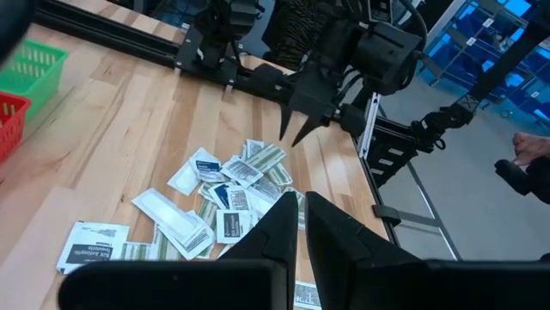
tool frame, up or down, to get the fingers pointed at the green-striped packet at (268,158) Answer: down
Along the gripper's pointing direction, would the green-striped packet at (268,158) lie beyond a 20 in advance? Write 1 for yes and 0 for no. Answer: 0
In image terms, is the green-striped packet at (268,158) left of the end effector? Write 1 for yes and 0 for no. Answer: 1
